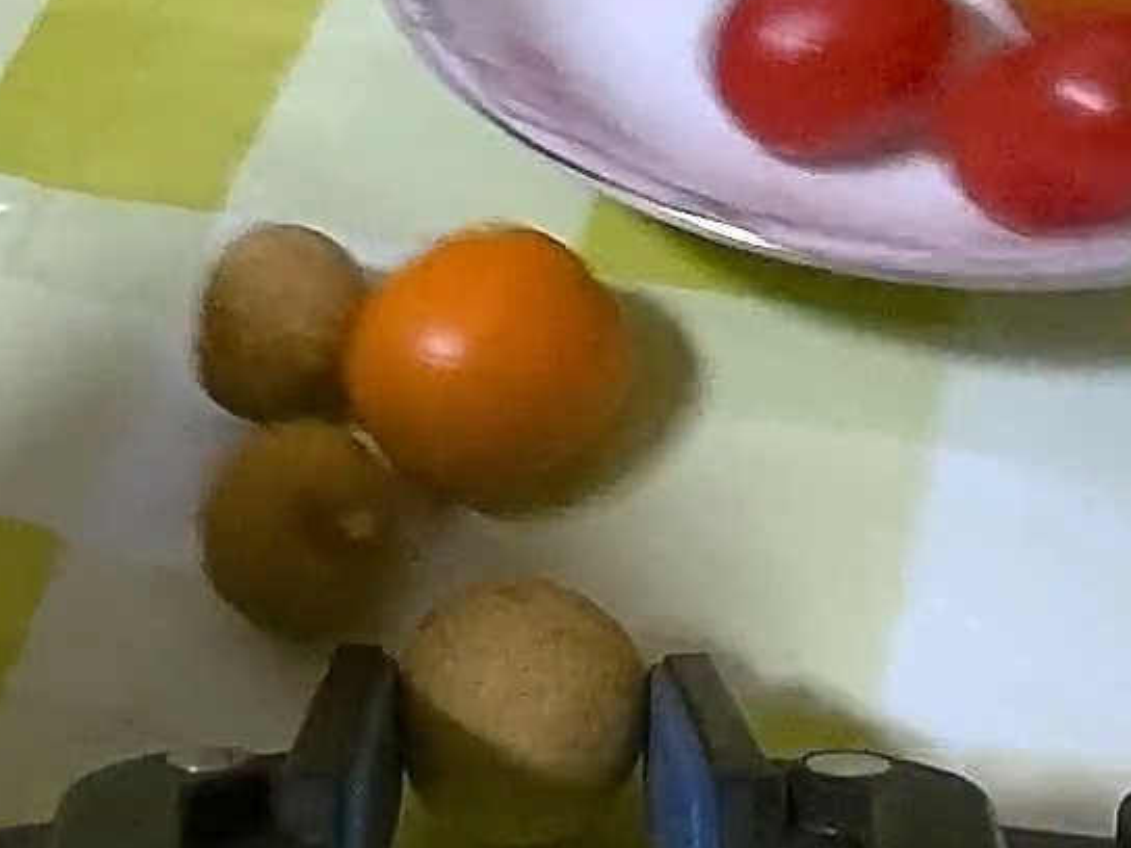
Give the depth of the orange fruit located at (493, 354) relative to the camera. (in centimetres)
roughly 18.4 cm
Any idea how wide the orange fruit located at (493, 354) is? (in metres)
roughly 0.033 m
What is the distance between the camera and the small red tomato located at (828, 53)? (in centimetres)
roughly 19.5 cm
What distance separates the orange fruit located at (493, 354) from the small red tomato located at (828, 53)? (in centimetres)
roughly 5.9 cm
